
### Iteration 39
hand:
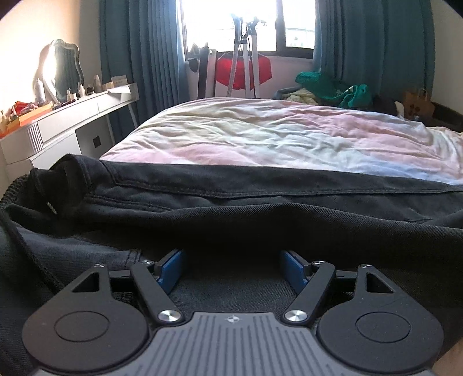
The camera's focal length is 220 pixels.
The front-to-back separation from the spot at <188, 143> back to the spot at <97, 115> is 75.1 cm.
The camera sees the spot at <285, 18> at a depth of 140.8 cm.
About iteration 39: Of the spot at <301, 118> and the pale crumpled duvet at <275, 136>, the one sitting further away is the spot at <301, 118>.
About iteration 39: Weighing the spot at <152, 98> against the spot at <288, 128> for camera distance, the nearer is the spot at <288, 128>.

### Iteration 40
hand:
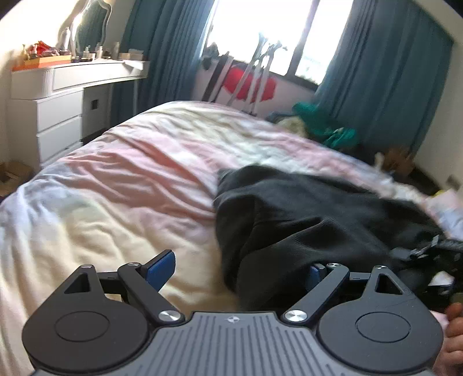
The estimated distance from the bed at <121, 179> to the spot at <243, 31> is 212.1 cm.
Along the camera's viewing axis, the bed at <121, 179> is 31.2 cm out.
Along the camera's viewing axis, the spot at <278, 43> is 101.8 cm out.
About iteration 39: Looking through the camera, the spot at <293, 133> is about 48.0 cm away.
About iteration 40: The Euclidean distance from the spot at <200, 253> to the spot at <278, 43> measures 130.0 cm.
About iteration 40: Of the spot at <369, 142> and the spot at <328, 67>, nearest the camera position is the spot at <328, 67>.
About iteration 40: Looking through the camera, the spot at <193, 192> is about 33.5 cm away.
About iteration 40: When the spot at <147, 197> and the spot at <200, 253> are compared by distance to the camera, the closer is the spot at <200, 253>.
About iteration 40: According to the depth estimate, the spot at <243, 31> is 163.9 cm from the camera.
